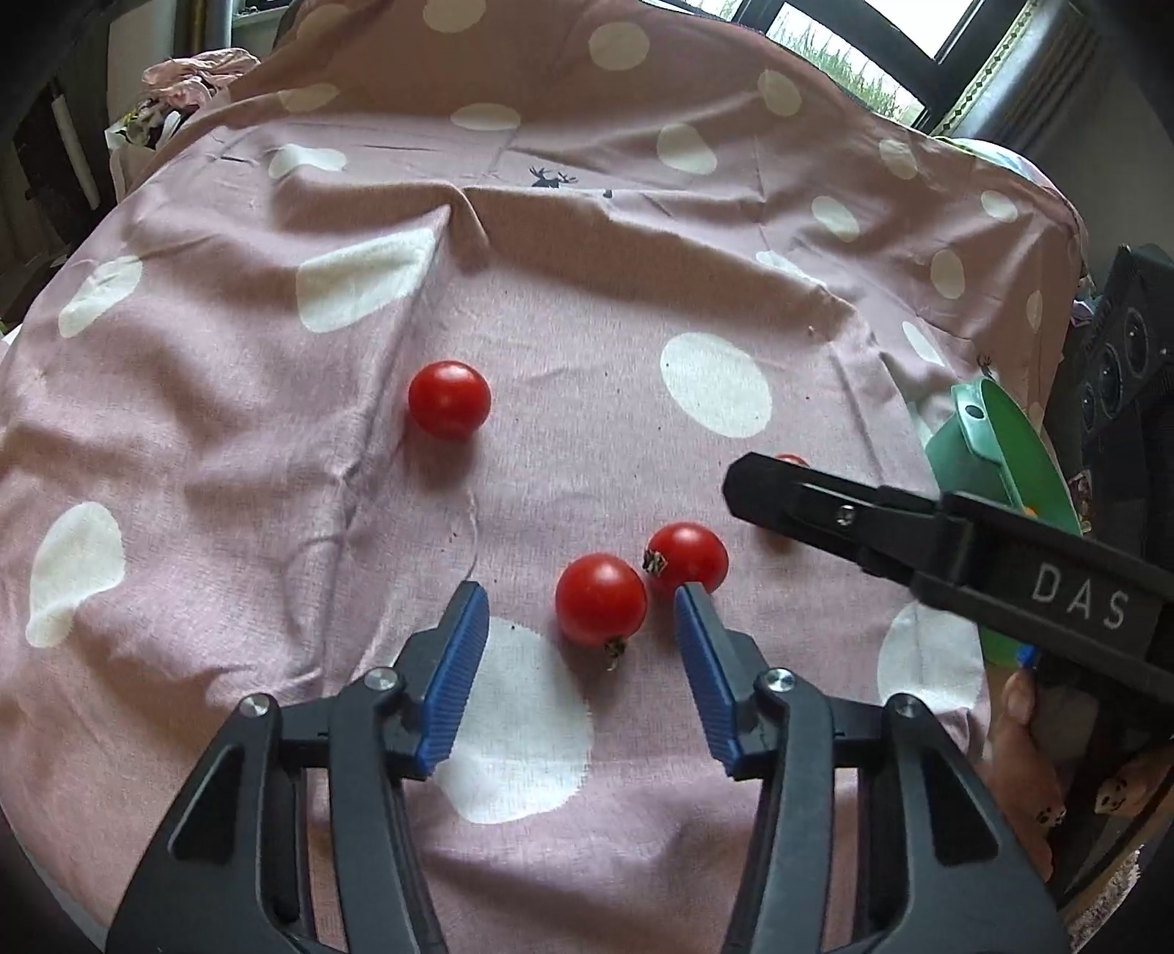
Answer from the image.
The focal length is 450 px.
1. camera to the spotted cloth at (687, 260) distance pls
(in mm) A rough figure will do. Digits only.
236
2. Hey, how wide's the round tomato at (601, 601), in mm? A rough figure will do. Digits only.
28
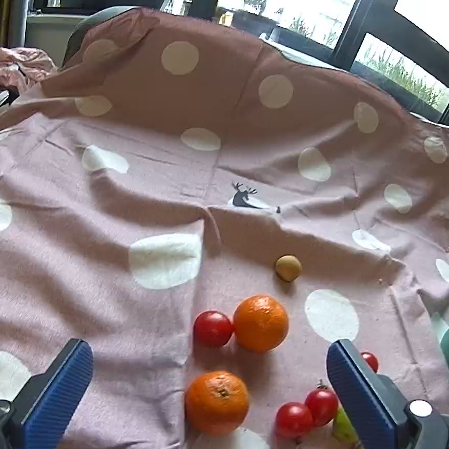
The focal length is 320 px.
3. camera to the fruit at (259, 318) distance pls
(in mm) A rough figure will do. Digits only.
233
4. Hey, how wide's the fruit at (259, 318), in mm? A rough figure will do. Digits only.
44
